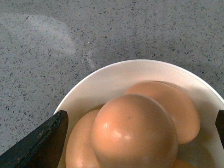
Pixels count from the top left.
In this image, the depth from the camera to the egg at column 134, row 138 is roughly 7 cm.
